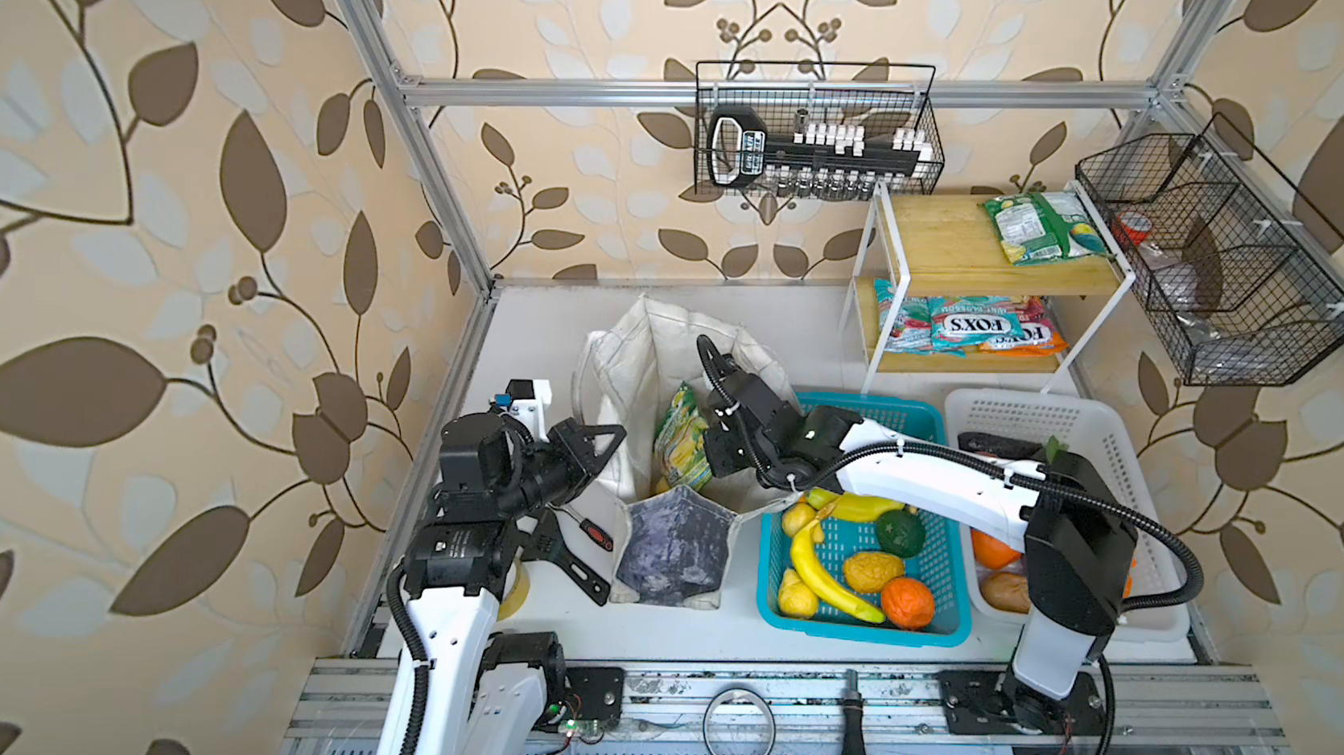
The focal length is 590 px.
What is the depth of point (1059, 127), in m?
0.99
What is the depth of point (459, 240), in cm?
116.5
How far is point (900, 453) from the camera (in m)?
0.55
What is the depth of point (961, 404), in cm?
92.9
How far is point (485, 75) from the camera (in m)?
0.94
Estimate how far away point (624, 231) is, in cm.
116.3
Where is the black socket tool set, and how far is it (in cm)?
(823, 161), 85.1 cm
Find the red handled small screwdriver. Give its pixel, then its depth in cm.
(588, 527), 89.0 cm
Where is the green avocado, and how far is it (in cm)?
(900, 532), 83.1 cm
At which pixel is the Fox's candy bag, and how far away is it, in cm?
(966, 326), 88.2 cm
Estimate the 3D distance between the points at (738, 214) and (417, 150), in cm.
56.6
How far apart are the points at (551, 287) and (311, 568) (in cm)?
64.2
